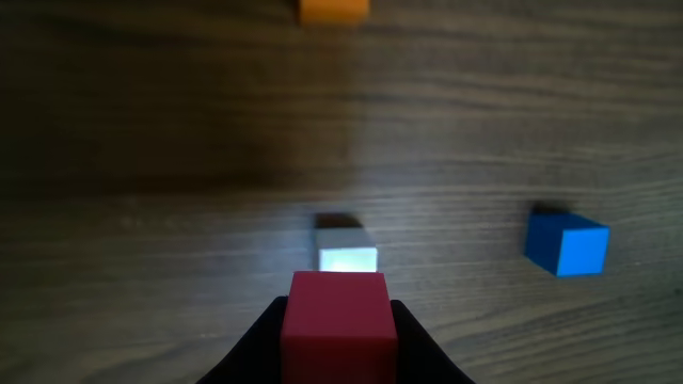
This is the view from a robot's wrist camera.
The additional distance from the camera to the white cube at (347, 256), beyond the red cube at (338, 321), is three inches.
For the spot at (393, 316) versus the spot at (539, 302), the deeper object is the spot at (539, 302).
Comparing the spot at (102, 190) and the spot at (543, 250), the more distant object is the spot at (543, 250).
From the look of it, the spot at (606, 52) is seven inches from the camera.
The estimated distance from the spot at (543, 250) to the red cube at (338, 321) is six inches.
